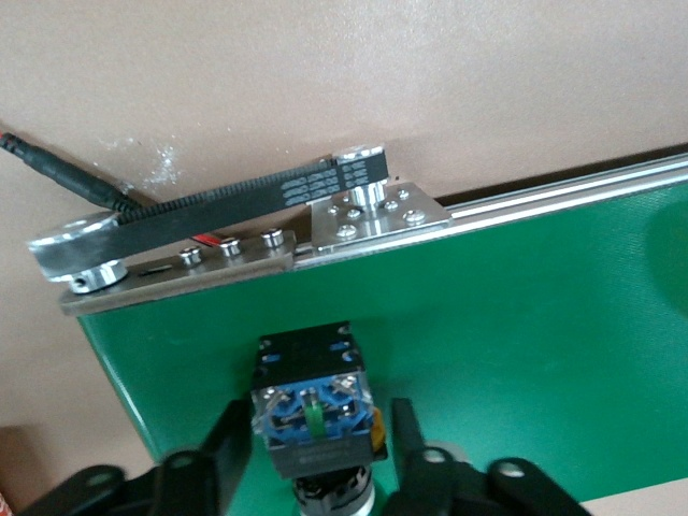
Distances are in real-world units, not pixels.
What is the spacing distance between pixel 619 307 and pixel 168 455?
0.536ft

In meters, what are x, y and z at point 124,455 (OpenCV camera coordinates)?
(-0.133, 0.115, 0.246)

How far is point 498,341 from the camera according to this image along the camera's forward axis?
0.158 metres

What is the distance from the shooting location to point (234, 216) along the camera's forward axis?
14.5cm

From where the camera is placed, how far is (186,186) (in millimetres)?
191

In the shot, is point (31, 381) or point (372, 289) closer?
point (372, 289)

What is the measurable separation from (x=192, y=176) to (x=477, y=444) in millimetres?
172

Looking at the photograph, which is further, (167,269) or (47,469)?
(47,469)

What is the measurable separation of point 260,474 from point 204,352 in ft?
0.204

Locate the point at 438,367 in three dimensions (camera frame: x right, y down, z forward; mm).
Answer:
(35, 40, 159)

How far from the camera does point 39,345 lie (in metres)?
0.213

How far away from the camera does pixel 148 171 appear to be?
187 mm

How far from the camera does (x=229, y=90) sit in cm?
17.8

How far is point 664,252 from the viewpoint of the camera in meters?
0.150

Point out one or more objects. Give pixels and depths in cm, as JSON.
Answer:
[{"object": "push-button switch", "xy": [312, 371], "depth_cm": 12.9}]

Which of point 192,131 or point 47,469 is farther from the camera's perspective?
point 47,469

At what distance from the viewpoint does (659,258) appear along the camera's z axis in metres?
0.151
